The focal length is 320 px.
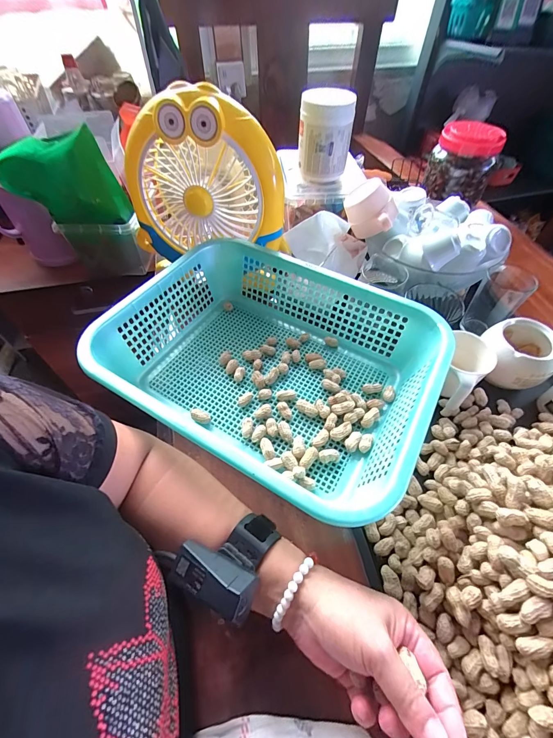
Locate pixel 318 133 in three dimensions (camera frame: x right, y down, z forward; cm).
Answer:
(6.8, -38.0, 50.9)

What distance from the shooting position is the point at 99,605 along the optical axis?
18.2 cm

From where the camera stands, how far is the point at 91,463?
0.248m

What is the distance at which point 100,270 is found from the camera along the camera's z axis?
2.272 ft

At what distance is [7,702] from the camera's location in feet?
0.468

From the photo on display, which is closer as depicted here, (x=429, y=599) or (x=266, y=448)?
(x=429, y=599)

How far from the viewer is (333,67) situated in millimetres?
1176

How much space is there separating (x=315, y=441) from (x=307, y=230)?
339 mm

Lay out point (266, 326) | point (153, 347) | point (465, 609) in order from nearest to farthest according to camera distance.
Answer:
point (465, 609), point (153, 347), point (266, 326)

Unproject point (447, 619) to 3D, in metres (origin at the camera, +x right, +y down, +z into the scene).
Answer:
(0.159, 0.233, 0.294)

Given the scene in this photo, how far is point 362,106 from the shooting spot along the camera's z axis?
3.983 ft

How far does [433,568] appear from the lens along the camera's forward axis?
0.310m

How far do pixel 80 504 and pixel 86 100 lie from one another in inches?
43.90

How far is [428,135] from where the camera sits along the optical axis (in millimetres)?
1299

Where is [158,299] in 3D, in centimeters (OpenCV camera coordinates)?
(-16.5, -9.7, 44.2)

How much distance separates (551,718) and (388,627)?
13.1cm

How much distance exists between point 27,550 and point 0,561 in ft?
0.040

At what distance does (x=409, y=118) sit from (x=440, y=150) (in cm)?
85.0

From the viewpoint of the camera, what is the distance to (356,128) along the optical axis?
3.937 feet

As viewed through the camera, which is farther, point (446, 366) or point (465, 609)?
point (446, 366)

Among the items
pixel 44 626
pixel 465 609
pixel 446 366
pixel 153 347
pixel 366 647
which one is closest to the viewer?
pixel 44 626

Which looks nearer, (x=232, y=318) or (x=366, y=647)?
(x=366, y=647)

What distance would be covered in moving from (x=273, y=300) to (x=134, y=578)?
1.351 feet
